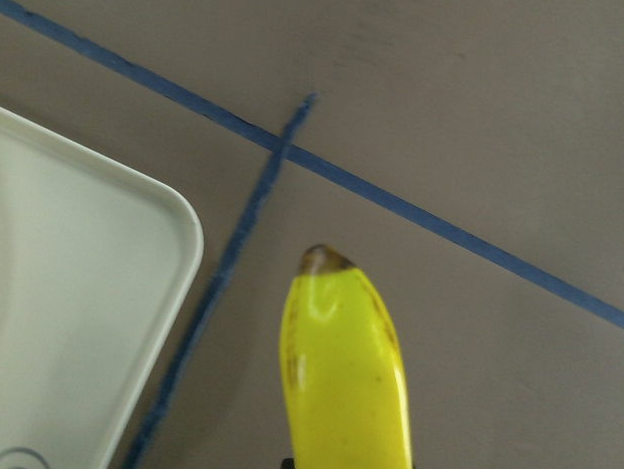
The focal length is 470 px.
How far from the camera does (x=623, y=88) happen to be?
0.315 m

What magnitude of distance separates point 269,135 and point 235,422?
0.168 metres

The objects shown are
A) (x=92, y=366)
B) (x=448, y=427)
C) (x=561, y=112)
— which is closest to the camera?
(x=92, y=366)

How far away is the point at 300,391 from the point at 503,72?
0.871ft

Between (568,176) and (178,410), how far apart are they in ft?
0.919

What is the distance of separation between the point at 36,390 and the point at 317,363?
0.197 meters

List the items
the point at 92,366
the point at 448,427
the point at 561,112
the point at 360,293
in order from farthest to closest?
1. the point at 561,112
2. the point at 448,427
3. the point at 92,366
4. the point at 360,293

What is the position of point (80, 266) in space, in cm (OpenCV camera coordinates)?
(-12.8, 1.8, 25.9)

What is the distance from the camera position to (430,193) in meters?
0.291

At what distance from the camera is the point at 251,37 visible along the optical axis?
290 mm

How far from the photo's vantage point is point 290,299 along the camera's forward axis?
147 mm

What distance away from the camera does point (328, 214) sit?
282 mm

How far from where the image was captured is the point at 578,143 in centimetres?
30.6

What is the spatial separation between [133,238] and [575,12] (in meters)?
0.326

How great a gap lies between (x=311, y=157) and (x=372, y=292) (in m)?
0.159

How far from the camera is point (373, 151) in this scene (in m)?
0.290

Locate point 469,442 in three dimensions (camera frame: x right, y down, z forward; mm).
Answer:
(93, 123, 275)

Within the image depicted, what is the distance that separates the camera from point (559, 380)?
0.937 ft

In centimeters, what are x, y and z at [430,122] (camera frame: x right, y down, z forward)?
(7.6, -7.1, 29.6)

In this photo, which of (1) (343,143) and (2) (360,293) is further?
(1) (343,143)

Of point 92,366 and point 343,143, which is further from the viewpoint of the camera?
point 343,143

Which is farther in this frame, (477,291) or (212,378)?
(477,291)

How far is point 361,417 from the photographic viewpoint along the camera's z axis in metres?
0.122
